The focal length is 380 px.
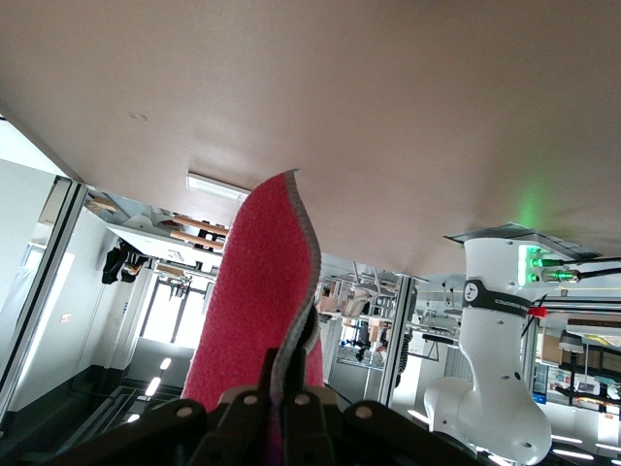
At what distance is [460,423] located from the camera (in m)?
0.668

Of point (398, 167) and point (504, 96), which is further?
point (398, 167)

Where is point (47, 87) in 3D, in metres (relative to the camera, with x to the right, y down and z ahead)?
(-0.397, -0.219, 0.555)

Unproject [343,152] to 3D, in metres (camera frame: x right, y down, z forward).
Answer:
(0.044, -0.117, 0.538)

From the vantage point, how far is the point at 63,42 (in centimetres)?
42.9

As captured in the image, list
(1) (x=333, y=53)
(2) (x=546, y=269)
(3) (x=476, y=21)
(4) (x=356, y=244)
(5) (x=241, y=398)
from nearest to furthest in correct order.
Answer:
(5) (x=241, y=398) → (3) (x=476, y=21) → (1) (x=333, y=53) → (2) (x=546, y=269) → (4) (x=356, y=244)

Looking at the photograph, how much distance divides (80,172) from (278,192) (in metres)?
1.042

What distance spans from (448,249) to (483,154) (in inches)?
19.25

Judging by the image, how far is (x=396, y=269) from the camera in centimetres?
130.8

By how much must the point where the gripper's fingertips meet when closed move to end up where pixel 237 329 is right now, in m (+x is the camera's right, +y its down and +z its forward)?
(-0.024, -0.016, 0.007)

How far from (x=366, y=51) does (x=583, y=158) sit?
27.6 centimetres

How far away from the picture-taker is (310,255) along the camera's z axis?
0.577 feet

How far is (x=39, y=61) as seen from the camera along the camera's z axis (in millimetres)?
486

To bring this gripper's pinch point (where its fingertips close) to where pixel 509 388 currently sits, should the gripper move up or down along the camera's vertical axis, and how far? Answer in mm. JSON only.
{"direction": "down", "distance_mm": 207}

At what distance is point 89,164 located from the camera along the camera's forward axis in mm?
917

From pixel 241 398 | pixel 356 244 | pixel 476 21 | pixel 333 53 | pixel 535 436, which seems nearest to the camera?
pixel 241 398

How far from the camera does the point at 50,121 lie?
686 mm

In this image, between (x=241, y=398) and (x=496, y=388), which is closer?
(x=241, y=398)

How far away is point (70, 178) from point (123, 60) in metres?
0.791

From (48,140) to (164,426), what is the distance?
0.915m

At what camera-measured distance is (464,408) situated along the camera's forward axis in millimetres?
673

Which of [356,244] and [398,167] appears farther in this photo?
[356,244]

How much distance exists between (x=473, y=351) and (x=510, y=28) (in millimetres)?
578

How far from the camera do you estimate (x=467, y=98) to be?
0.363 metres

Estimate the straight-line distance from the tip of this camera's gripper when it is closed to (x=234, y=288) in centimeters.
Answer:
4.6

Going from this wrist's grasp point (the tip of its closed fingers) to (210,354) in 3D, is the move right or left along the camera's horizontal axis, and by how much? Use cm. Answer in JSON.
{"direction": "left", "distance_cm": 3.6}

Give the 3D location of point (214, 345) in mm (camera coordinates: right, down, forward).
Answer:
(-45, 51, 172)
